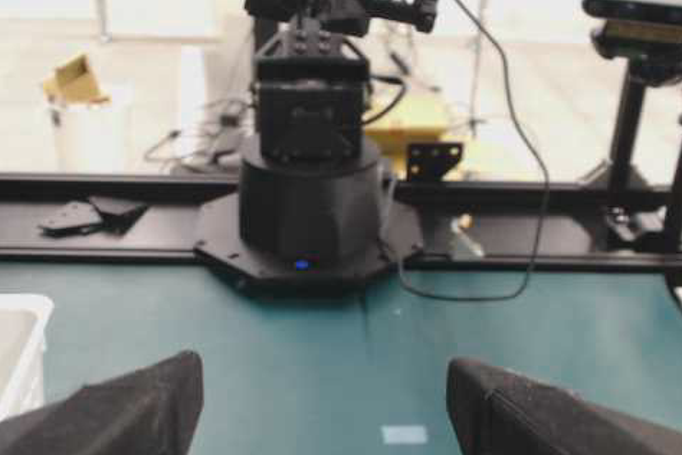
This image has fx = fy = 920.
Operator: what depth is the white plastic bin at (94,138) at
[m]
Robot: 3.358
